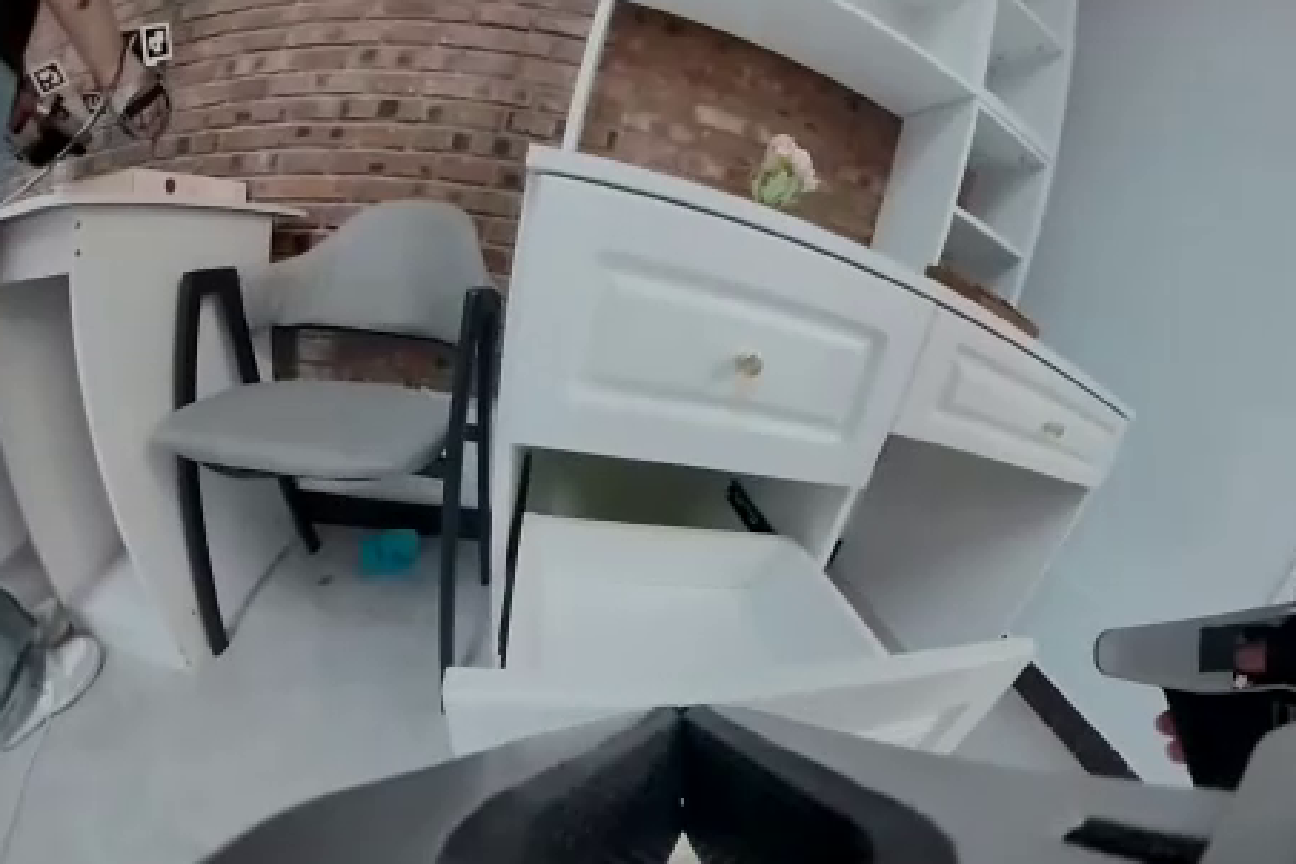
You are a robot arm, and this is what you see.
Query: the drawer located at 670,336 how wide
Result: 21.3 centimeters
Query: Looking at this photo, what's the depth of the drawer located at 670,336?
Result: 34.9 centimeters
